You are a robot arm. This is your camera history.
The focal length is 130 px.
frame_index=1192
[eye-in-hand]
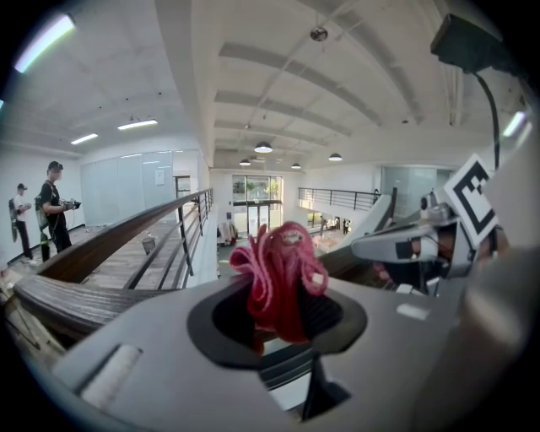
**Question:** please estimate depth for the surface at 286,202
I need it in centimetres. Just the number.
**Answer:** 844

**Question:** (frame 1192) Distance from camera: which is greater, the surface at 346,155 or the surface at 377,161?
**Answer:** surface at 346,155

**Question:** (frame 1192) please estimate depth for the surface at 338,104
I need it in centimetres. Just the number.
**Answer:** 291

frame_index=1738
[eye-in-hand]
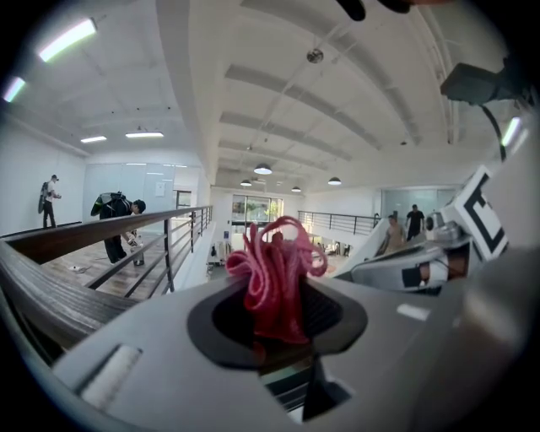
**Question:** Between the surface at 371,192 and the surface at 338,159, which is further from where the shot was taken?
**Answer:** surface at 338,159

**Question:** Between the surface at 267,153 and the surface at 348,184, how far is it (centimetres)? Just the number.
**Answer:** 390

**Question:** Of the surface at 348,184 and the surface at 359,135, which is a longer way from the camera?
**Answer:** surface at 348,184

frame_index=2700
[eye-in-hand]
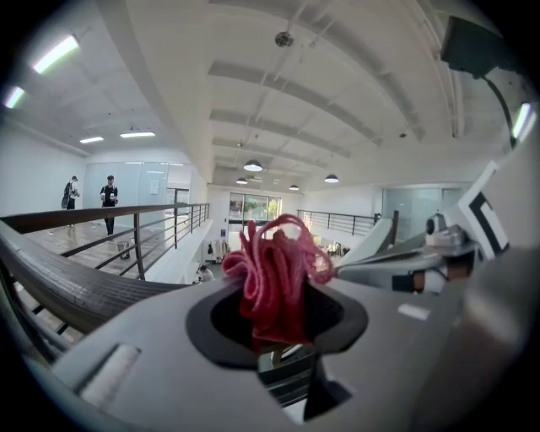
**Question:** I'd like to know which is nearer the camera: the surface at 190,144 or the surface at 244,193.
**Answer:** surface at 190,144

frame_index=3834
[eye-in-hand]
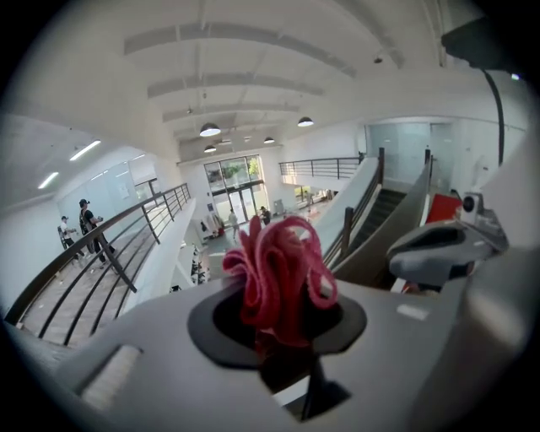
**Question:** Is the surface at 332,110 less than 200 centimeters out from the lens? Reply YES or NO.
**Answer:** NO

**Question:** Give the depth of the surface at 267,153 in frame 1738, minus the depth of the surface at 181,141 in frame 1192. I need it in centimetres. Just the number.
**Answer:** 138

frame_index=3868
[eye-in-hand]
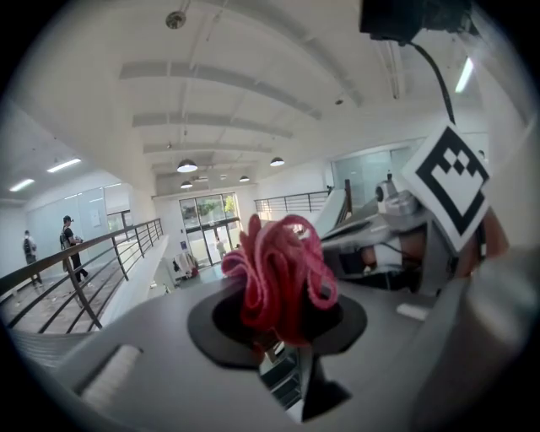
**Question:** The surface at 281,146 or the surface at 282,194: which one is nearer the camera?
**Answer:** surface at 281,146

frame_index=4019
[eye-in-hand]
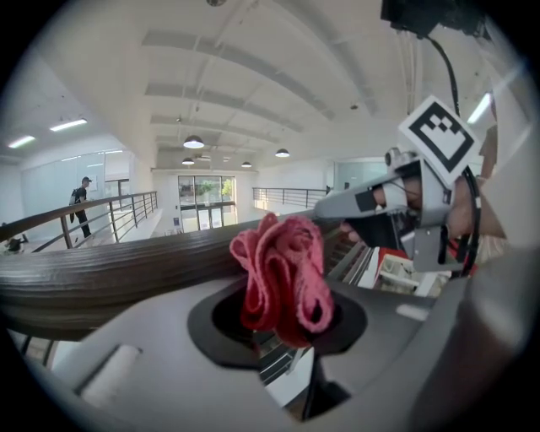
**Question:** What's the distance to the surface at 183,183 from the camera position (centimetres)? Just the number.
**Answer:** 602

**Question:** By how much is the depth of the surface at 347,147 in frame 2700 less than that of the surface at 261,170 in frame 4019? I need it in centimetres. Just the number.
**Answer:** 313

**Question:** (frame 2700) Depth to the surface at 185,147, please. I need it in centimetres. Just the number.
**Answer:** 200

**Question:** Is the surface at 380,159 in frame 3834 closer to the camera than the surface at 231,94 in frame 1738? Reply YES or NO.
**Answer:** NO

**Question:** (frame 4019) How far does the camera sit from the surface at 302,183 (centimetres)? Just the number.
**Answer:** 561

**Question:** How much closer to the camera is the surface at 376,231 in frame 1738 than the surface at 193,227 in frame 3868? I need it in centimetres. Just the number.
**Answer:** 345

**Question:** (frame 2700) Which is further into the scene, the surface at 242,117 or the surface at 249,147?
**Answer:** surface at 249,147

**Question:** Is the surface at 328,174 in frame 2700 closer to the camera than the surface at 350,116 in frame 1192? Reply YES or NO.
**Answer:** NO

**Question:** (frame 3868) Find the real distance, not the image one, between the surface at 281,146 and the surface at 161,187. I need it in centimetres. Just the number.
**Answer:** 630

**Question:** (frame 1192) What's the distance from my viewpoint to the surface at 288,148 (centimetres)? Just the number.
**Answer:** 660

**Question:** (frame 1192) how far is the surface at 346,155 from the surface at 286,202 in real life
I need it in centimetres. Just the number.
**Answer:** 462

